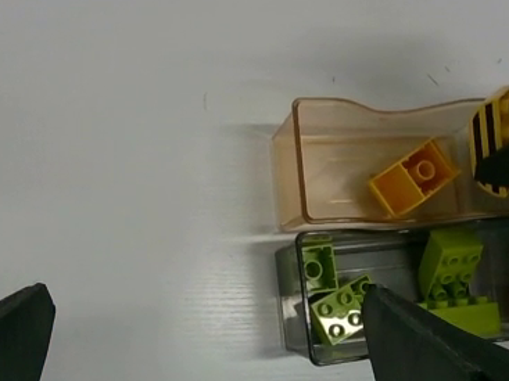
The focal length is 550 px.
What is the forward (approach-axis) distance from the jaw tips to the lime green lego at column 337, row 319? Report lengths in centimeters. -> About 11 centimeters
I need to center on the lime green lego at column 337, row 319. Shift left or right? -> Right
